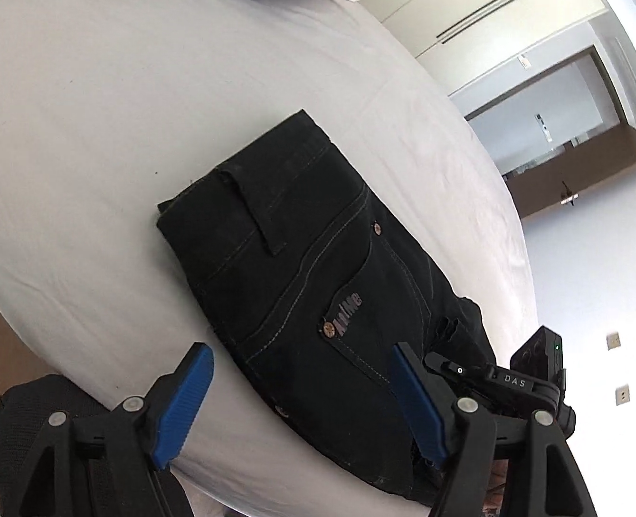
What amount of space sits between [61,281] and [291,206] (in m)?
0.155

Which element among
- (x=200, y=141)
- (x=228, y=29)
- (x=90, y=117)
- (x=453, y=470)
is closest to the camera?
(x=453, y=470)

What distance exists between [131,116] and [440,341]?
14.48 inches

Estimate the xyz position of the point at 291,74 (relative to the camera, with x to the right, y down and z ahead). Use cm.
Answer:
(-2.9, -23.5, 32.0)

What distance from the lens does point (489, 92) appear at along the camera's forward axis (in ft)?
7.363

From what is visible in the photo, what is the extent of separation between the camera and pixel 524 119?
255.8 centimetres

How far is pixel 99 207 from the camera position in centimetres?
13.5

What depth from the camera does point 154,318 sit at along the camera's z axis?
140mm

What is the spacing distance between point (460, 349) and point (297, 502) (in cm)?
24.9

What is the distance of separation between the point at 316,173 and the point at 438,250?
0.807 ft

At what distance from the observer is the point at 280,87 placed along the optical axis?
0.964 ft

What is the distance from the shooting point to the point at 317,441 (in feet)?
0.551

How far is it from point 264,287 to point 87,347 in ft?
0.359

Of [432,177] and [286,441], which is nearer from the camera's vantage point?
[286,441]

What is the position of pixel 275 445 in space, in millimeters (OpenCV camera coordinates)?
(-25, 119, 158)

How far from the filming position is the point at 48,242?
0.109m

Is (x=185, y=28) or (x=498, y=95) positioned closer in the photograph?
(x=185, y=28)

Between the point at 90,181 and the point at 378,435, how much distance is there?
26.8 cm

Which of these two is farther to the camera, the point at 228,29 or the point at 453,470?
the point at 228,29

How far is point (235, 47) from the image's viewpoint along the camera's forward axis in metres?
0.270

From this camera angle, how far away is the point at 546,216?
214.0 cm

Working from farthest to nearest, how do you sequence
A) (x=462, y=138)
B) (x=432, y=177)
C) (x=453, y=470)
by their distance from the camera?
1. (x=462, y=138)
2. (x=432, y=177)
3. (x=453, y=470)

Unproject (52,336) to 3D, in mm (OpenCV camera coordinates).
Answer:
(-132, 38, 98)
